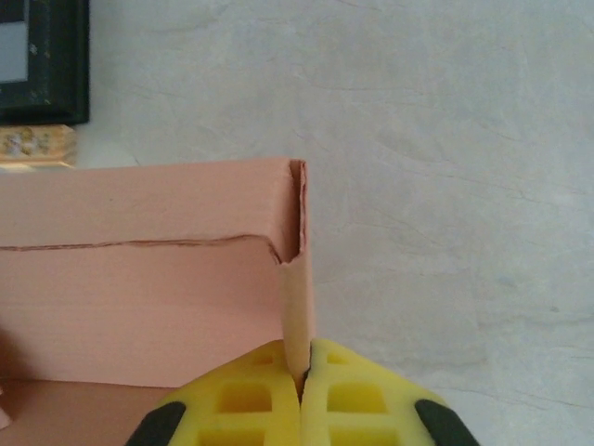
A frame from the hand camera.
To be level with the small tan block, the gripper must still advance 19.8 cm.
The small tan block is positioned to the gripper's left.
